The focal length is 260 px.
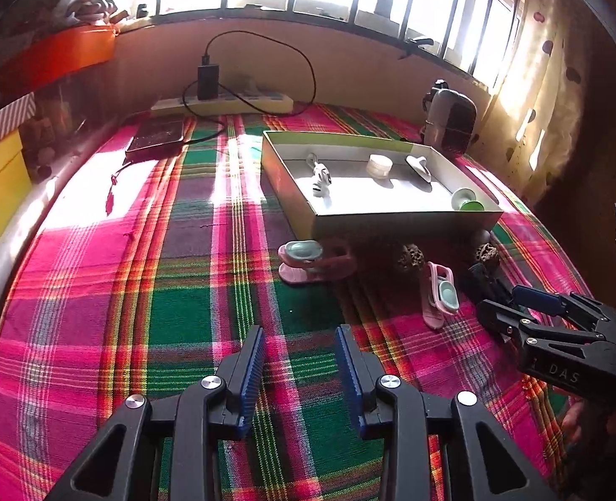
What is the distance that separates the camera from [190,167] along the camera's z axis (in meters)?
0.242

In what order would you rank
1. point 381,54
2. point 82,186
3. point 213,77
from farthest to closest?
1. point 381,54
2. point 213,77
3. point 82,186

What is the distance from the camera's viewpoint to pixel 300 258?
0.482ft

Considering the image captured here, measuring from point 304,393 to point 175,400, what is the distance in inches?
2.62

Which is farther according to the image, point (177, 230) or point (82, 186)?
point (82, 186)

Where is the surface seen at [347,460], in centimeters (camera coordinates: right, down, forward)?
(2.0, 9.7, 9.1)

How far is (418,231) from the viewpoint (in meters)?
0.197

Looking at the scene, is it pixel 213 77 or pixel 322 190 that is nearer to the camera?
pixel 322 190

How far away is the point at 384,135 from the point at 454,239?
11.81 inches

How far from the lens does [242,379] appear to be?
7.7cm

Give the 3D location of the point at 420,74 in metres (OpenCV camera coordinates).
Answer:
(0.298, -0.466, 0.520)

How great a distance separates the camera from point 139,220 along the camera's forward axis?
0.177 metres

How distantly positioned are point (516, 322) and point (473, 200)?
16.8 cm

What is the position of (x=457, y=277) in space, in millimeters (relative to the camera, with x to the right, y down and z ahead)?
(126, 21, 192)

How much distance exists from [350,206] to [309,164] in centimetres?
7.4

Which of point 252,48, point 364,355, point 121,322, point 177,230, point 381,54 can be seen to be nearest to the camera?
point 364,355

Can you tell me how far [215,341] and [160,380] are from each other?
37 mm

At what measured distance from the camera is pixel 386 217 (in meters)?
0.172

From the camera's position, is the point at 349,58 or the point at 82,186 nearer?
the point at 82,186

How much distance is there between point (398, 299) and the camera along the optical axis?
0.165m

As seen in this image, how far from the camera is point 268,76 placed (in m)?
0.465

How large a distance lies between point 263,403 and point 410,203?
23.2 centimetres

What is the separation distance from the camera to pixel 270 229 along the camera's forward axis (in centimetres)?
19.2
